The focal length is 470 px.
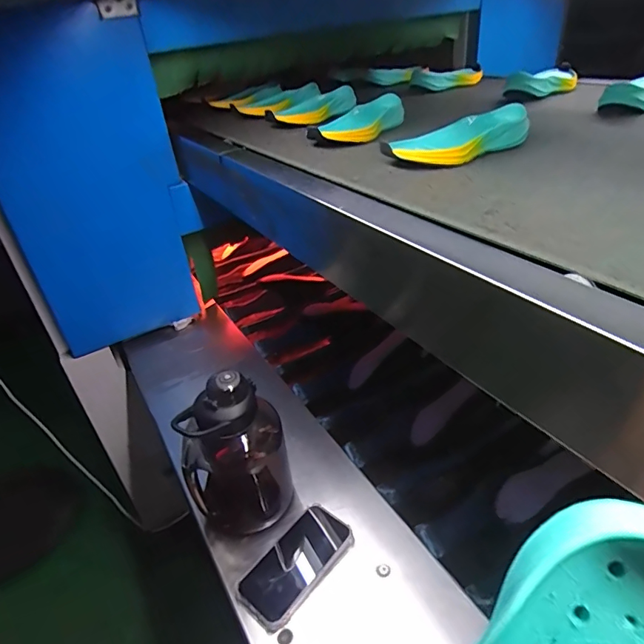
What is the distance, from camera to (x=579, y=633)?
170 mm

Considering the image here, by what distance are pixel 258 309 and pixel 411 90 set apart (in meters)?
0.658

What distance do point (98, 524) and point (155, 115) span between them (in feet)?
5.043

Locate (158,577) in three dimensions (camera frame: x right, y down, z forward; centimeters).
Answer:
(-59.7, 92.8, 169.4)

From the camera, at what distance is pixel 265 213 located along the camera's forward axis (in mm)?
668

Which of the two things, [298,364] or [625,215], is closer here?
[625,215]

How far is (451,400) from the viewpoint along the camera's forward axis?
2.679 feet

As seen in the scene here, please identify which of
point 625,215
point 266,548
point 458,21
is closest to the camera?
point 625,215

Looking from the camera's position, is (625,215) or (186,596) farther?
(186,596)

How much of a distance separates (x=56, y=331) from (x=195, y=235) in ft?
1.223

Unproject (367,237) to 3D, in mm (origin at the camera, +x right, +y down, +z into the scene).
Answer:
(100, -185, 1025)

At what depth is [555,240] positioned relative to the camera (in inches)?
14.60

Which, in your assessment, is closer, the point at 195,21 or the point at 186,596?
the point at 195,21

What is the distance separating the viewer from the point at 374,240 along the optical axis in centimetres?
103.4

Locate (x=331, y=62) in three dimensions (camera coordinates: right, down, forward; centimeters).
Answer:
(2.4, -62.6, 112.3)

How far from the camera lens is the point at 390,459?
807 mm

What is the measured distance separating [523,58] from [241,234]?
92.5cm

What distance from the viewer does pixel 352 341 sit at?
3.735 ft

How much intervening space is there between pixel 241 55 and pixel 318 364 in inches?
27.28

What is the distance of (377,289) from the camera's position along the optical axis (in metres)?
1.134

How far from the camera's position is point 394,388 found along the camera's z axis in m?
0.926

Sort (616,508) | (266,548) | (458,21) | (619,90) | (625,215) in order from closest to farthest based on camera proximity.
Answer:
(616,508) < (625,215) < (266,548) < (619,90) < (458,21)

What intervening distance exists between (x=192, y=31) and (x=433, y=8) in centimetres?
62.1
